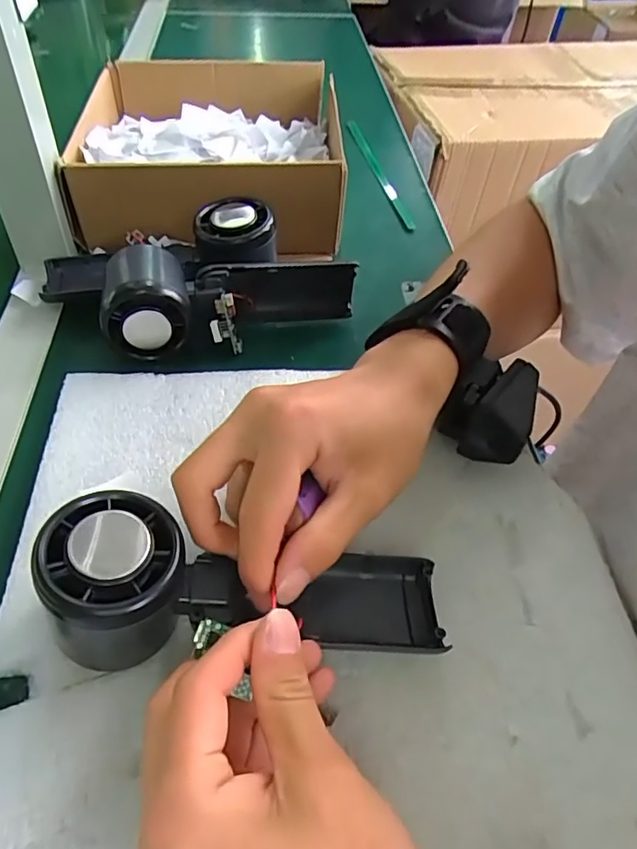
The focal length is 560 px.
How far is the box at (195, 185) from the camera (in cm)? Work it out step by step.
Opposite edges: (61, 160), (346, 160)
Actual span ≈ 24.4 cm
Span in pixels = 346 − 61 = 285 px
Depth = focal length × actual span ÷ span in pixels = 560 × 24.4 ÷ 285 = 47.9 cm
